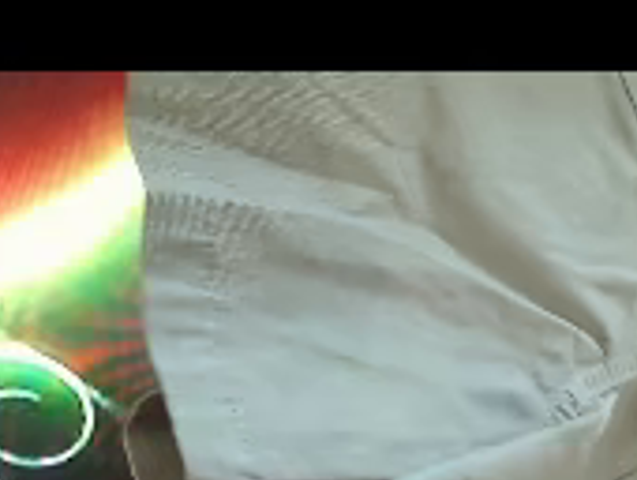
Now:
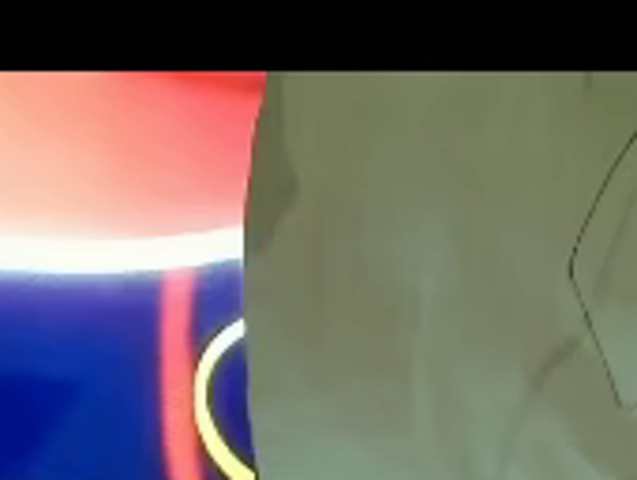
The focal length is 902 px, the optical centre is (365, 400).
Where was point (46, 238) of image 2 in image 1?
out of view
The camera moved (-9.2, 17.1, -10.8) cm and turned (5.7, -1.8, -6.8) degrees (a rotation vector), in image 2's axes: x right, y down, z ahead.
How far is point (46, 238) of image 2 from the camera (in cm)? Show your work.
Match in image 1: out of view, so can't triangulate
Depth ~ 23.9 cm
